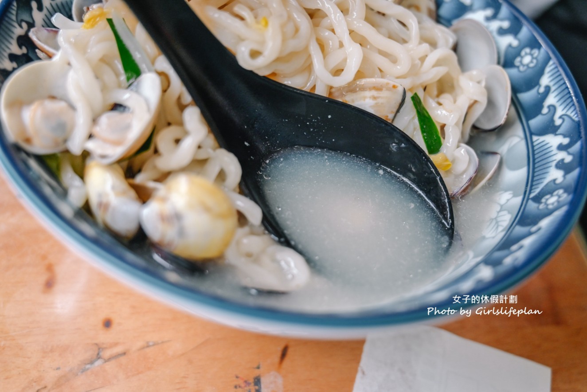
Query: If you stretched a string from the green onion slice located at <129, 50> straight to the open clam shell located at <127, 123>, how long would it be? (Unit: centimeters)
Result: 3.3 cm
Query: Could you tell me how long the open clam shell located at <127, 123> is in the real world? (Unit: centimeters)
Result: 3.1 cm
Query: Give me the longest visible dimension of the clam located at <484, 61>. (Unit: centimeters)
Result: 4.6 cm
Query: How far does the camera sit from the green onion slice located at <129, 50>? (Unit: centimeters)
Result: 19.0 cm
